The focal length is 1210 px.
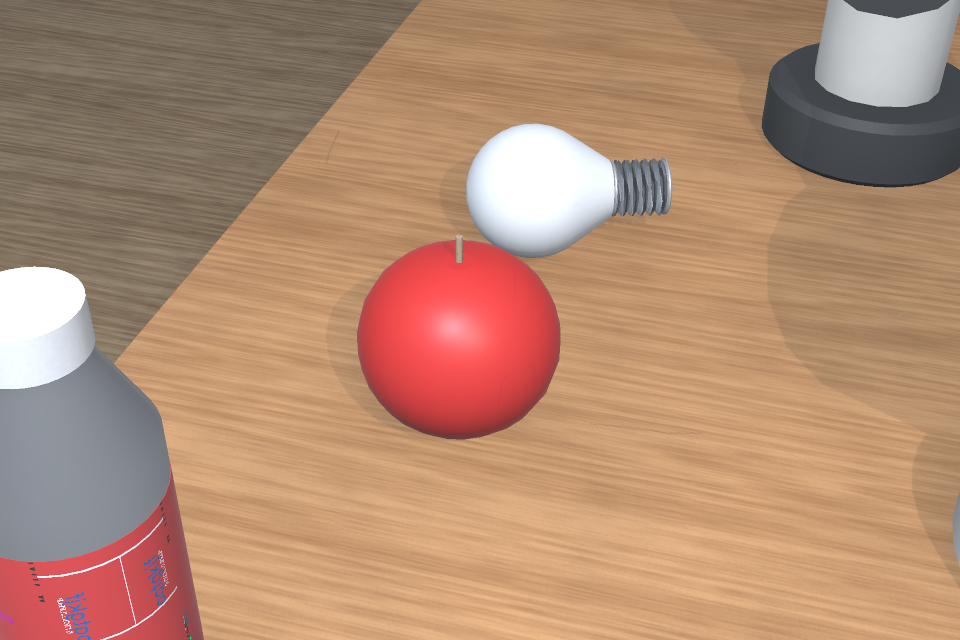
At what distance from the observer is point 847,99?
0.60 meters

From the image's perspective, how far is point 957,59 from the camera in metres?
0.73

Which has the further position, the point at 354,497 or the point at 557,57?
the point at 557,57

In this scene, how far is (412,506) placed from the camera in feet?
1.39

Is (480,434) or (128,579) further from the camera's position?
(480,434)

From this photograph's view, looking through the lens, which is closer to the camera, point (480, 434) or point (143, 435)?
point (143, 435)

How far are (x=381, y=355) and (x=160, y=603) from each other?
0.13 meters

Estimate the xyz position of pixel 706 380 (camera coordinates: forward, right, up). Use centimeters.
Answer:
(48.0, 9.0, -2.4)

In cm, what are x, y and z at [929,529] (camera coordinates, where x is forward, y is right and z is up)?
(41.6, 15.5, -7.2)

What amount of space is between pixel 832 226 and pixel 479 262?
0.743 feet

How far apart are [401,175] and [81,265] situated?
144.8cm

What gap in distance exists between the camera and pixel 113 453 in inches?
11.32

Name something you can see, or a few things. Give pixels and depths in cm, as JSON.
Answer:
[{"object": "bulb", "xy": [556, 190], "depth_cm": 51.1}]

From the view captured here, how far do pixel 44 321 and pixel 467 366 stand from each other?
0.544 ft

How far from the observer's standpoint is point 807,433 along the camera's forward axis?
45.5cm

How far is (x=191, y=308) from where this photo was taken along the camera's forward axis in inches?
20.28

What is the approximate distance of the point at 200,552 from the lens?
40.4 centimetres

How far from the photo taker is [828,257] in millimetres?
552
